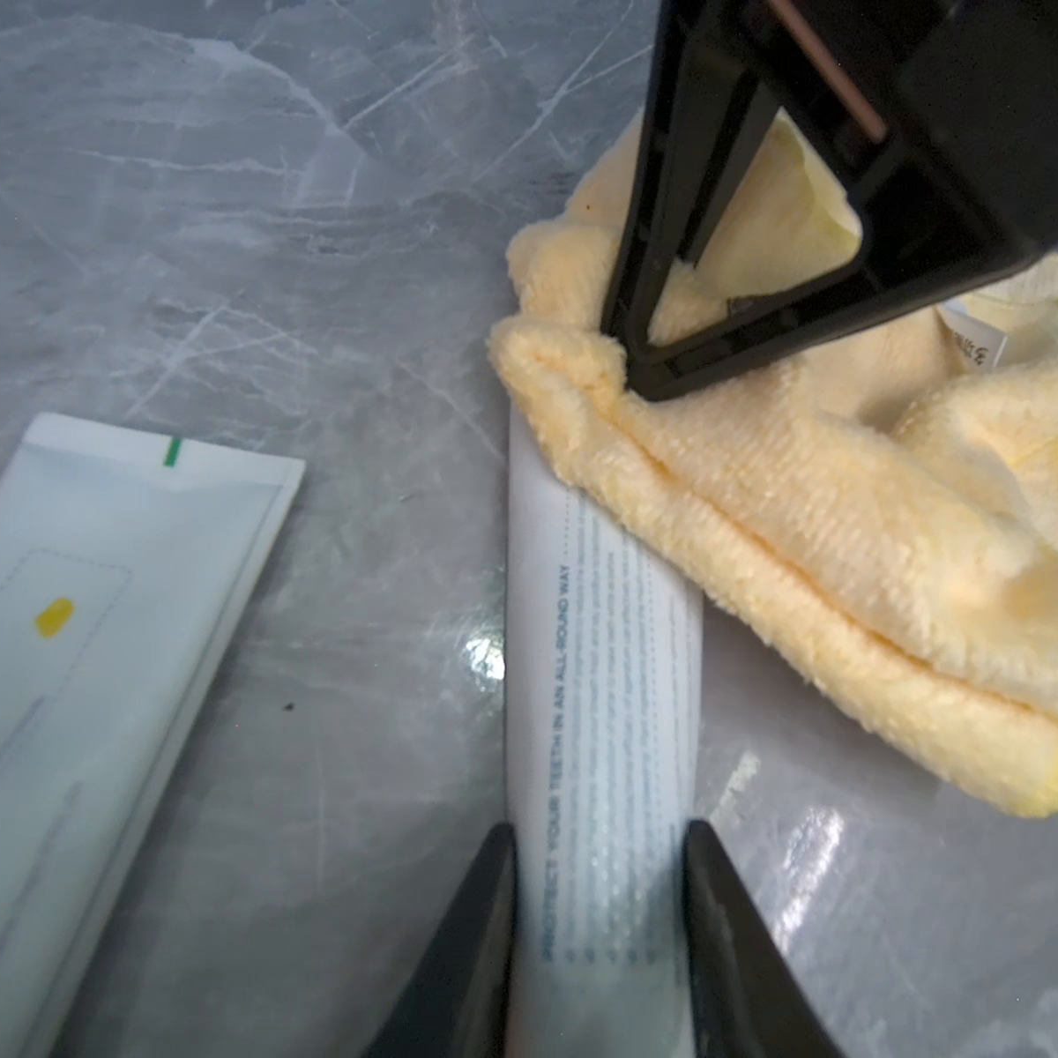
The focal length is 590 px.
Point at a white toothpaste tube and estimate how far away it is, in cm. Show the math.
Location: (600, 659)
Edge pixels: (505, 730), (698, 734)
Span in pixels = √((698 − 505)² + (734 − 730)²) = 193 px
True span ≈ 3.3 cm
Depth = focal length × true span ÷ span in pixels = 590 × 3.3 ÷ 193 = 10.1 cm
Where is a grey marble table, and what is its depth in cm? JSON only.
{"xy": [142, 228], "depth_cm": 13.6}
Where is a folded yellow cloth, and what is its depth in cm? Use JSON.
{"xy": [858, 547], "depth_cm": 9.9}
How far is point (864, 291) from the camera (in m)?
0.086
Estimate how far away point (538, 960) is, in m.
0.067
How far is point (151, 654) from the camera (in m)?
0.102
